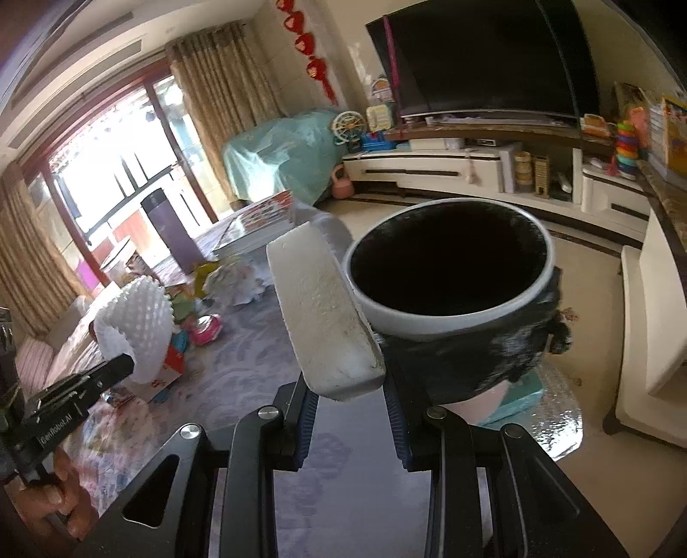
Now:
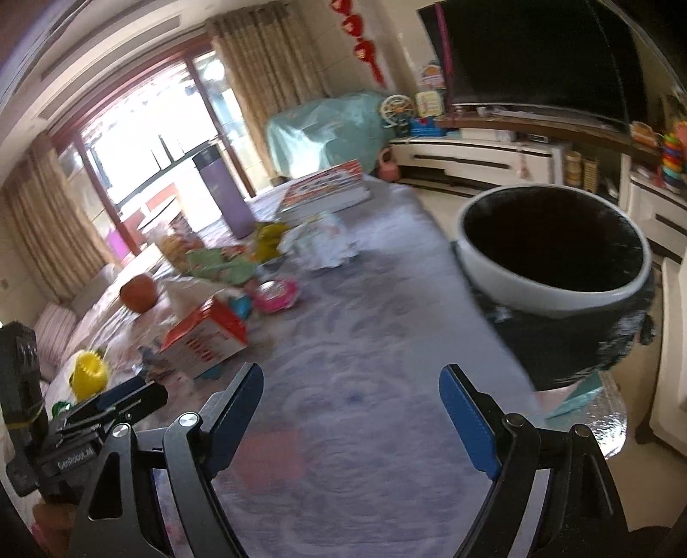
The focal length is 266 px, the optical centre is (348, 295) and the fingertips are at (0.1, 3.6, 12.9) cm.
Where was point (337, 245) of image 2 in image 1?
[249, 283]
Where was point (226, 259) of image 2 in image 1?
[169, 298]
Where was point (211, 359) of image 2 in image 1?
[157, 385]
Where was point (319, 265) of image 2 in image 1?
[234, 302]
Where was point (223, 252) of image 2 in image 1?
[167, 291]
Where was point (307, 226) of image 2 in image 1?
[224, 269]
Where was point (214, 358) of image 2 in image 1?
[160, 384]
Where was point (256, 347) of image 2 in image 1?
[192, 374]
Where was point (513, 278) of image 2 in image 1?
[379, 309]
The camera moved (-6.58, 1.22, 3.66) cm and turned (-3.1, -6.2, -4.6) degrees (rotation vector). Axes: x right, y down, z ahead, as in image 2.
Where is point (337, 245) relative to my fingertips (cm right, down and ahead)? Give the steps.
Same point in image 1: (249, 283)
Lens distortion: too large to triangulate
Depth ≈ 24.7 cm
Right of the camera = (x − centre x) × depth / focal length = (337 − 348) × 24.7 / 266 = -1.0 cm
Down from the camera = (y − centre y) × depth / focal length = (245 − 295) × 24.7 / 266 = -4.6 cm
Offset = (right, down, depth) − fingertips = (-1.0, -4.6, 24.7) − (0.1, 3.6, 12.9) = (-1.1, -8.2, 11.8) cm
If I closed now, would that point be between the fingertips? no
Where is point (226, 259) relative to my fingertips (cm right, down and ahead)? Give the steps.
Same point in image 1: (169, 298)
Lens distortion: too large to triangulate
Depth ≈ 30.3 cm
Right of the camera ≈ -15.2 cm
Down from the camera ≈ -4.4 cm
Offset = (right, down, depth) − fingertips = (-15.2, -4.4, 30.3) − (0.1, 3.6, 12.9) = (-15.3, -8.0, 17.4) cm
If I closed now, would that point be between the fingertips? no
